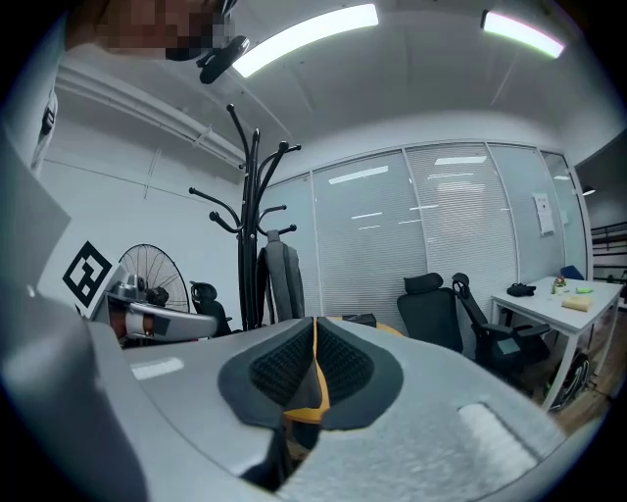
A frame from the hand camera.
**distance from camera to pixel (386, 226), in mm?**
around 1322 mm

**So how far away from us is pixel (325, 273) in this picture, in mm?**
around 1541 mm

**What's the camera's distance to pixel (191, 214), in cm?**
around 151.9 cm

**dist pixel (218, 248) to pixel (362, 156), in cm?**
around 212.5 cm

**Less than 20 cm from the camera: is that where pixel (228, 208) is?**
no

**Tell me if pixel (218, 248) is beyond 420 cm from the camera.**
no

